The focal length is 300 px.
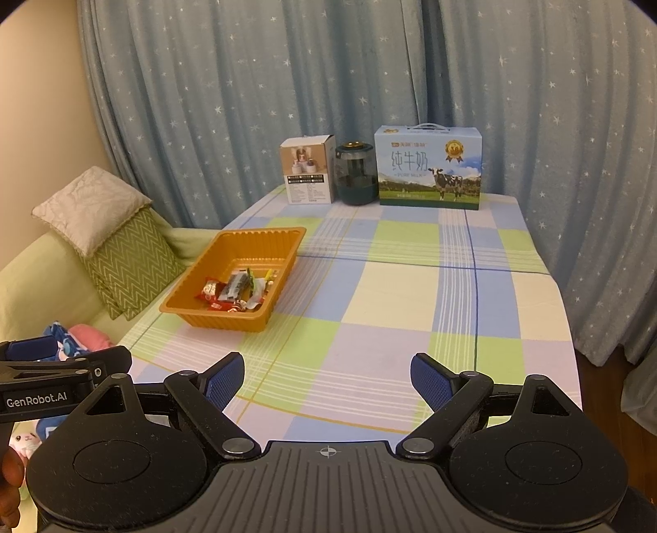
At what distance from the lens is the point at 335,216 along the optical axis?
791 mm

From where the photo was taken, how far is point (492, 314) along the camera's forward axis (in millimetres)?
450

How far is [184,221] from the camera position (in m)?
1.48

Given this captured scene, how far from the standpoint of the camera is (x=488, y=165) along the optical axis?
0.81 metres

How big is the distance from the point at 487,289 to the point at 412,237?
0.725 ft

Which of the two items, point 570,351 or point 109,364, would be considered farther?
point 570,351

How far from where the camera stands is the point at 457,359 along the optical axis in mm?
400

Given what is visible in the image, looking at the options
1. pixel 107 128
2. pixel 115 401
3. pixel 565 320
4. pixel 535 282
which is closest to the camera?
pixel 115 401

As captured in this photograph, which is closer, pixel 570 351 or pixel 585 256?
pixel 570 351

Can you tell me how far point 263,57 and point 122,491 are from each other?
112.4cm

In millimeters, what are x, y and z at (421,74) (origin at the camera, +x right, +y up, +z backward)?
(262, 581, -680)

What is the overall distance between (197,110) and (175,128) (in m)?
0.16

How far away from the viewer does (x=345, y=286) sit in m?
0.56

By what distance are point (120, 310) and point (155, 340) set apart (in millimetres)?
839

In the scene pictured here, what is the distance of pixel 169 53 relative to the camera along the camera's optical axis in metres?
0.88

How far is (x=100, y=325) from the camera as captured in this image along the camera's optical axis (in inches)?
41.97

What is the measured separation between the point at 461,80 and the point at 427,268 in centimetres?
57.4

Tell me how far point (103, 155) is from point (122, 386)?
1.78 metres

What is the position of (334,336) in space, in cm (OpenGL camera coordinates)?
(1.0, -8.1, -47.2)

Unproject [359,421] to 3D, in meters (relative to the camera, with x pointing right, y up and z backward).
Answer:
(0.040, -0.169, -0.352)

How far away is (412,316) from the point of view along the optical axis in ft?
1.58

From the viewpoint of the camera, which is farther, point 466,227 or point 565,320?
point 466,227

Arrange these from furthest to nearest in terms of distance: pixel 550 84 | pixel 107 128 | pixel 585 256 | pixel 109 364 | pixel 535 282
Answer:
pixel 107 128, pixel 585 256, pixel 550 84, pixel 535 282, pixel 109 364
